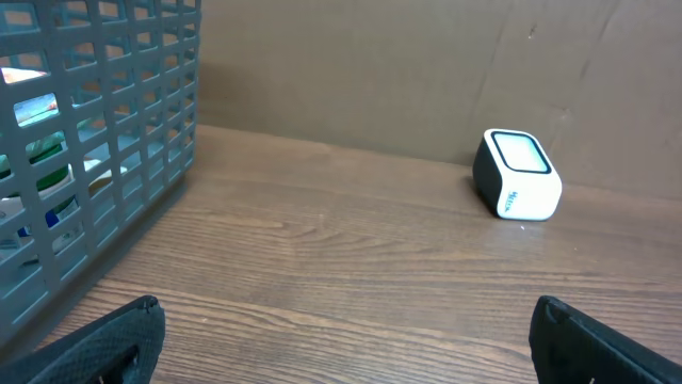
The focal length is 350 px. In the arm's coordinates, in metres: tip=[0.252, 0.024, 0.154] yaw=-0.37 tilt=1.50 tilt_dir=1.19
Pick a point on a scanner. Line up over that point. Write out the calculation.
Scanner: pixel (516, 174)
Spot straight below the gripper: below the image
Error right in the image ≈ 0.251 m
Error up in the image ≈ 0.349 m
Image right, in the arm's axes = (cos(yaw), sin(yaw)) = (cos(-0.37), sin(-0.37)) = (0.932, -0.362)
Image up, in the arm's axes = (-sin(yaw), cos(yaw)) = (0.362, 0.932)
Move = error right * image right + error up * image up = 0.251 * (0.932, -0.362) + 0.349 * (0.362, 0.932) = (0.360, 0.234) m
Target = tip + move = (0.252, 0.024) + (0.360, 0.234) = (0.612, 0.258) m
Length of the move = sqrt(0.360^2 + 0.234^2) = 0.429 m
Lined up already (within 0.02 m)? 0.429 >= 0.02, so no
